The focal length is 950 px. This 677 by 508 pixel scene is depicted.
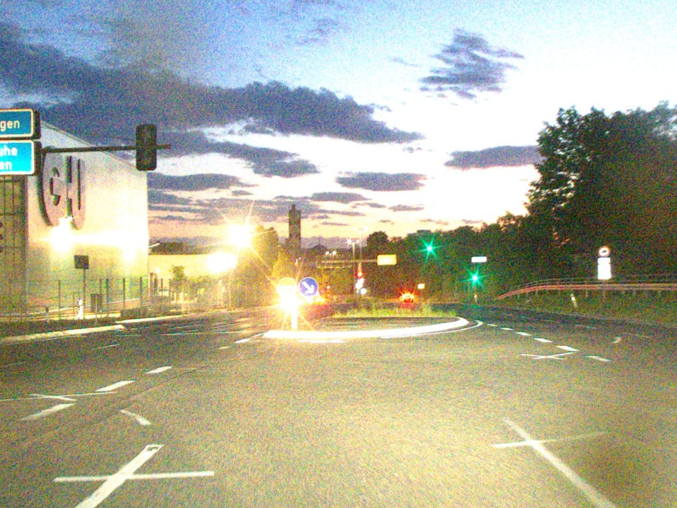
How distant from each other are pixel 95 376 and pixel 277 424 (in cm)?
728

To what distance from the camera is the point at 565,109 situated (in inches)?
2925

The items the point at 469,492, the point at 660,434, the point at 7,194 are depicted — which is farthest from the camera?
the point at 7,194

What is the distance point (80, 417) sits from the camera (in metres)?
11.2

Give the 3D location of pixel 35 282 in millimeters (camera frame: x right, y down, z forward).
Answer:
(-18664, 1697, 59031)

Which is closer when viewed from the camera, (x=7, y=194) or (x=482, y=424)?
(x=482, y=424)

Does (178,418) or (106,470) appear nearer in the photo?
(106,470)

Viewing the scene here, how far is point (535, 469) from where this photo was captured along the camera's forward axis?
7987mm

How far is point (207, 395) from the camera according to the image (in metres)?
13.3

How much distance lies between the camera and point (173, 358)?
20714mm

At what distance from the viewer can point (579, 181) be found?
213 ft

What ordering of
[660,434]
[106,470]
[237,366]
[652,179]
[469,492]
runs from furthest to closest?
1. [652,179]
2. [237,366]
3. [660,434]
4. [106,470]
5. [469,492]

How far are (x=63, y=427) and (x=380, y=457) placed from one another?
3.82 meters

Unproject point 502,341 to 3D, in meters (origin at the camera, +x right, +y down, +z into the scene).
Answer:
(4.29, 2.20, 24.74)

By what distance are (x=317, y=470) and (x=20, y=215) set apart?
5361 cm

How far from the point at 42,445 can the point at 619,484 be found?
5291mm

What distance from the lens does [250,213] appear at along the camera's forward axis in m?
28.5

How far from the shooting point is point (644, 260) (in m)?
58.5

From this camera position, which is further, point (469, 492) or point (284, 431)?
point (284, 431)

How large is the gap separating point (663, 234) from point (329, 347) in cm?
3840

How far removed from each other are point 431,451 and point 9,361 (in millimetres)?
15229

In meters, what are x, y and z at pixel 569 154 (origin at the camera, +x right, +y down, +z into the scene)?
(16.96, -6.99, 69.37)

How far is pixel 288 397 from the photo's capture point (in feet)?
42.9
